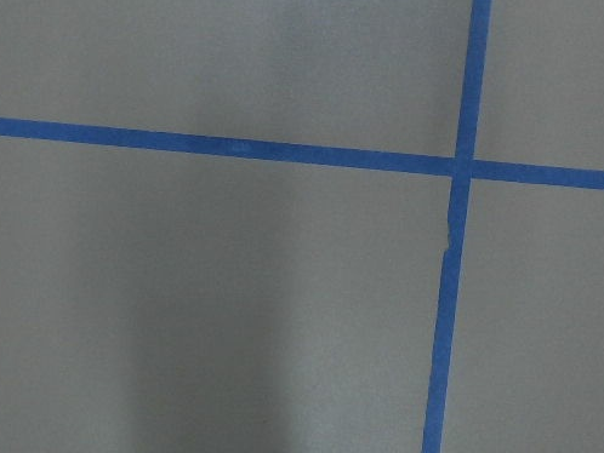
Camera-to-spot at pixel [130, 173] range? Roughly is fine.
Answer: 31 centimeters
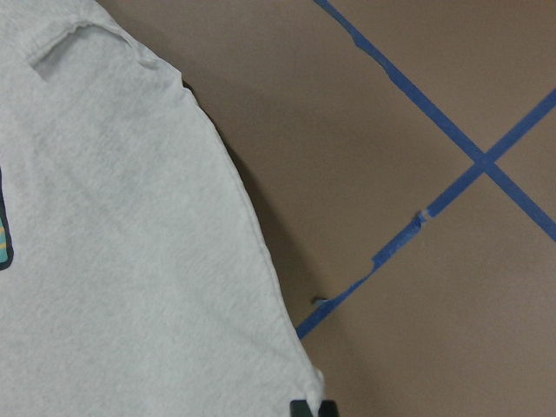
Camera-to-spot at pixel [431, 248] range? Roughly is fine.
Answer: 33 centimeters
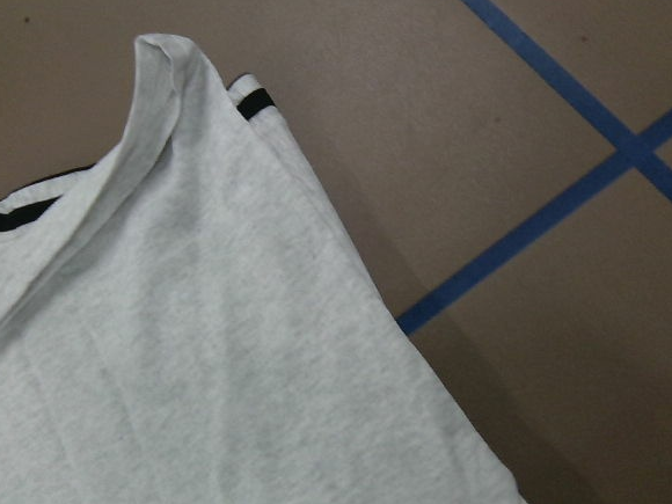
Camera-to-spot at pixel [311, 231] range? Roughly is fine.
Answer: 26 centimeters
